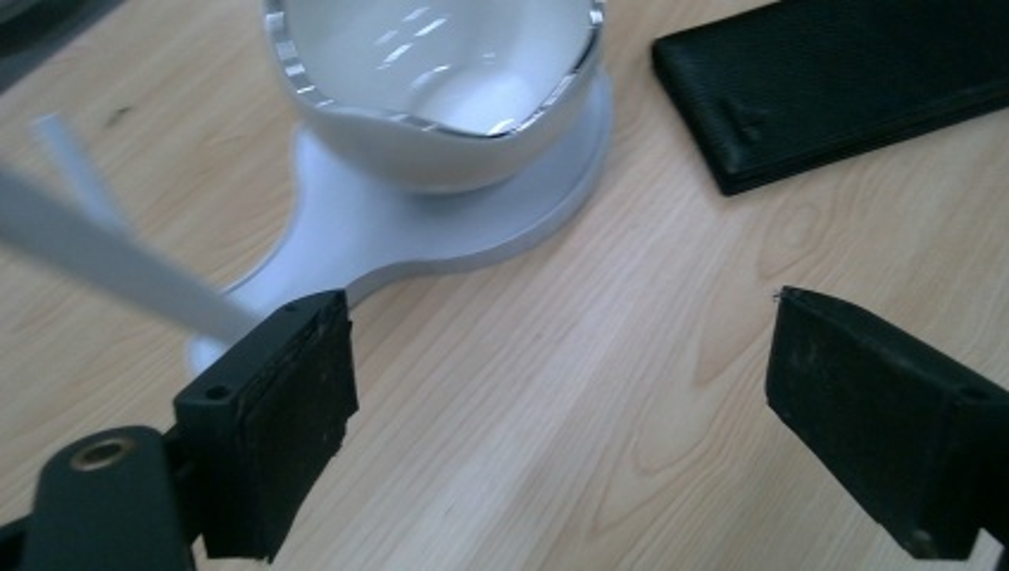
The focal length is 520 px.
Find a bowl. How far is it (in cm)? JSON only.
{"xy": [436, 84], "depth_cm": 27.0}
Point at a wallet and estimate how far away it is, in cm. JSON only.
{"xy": [807, 82], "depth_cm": 24.1}
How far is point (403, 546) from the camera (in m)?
0.201
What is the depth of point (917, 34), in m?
0.243
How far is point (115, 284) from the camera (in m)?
0.163
